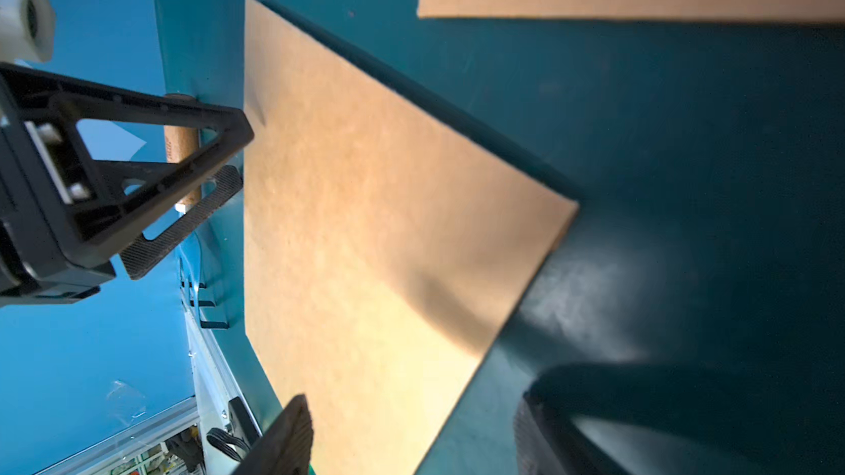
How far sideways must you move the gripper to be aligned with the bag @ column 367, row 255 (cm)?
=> 1.7 cm left
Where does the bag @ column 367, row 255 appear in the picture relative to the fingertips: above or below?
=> above
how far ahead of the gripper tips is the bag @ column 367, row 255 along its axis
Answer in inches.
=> about 2.1 in
